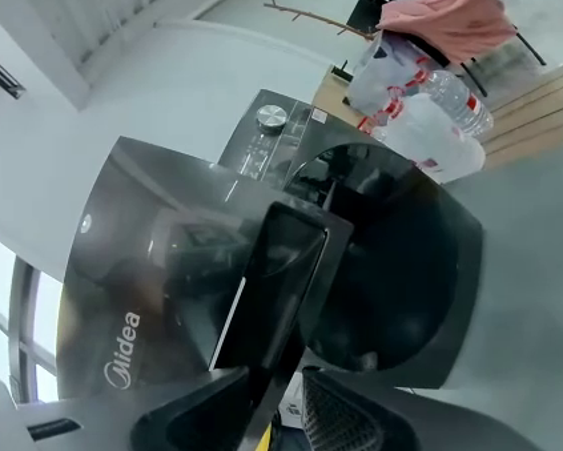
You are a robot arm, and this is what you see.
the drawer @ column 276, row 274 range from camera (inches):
4.1
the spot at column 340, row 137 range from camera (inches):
16.0
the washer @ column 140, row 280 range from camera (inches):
3.7
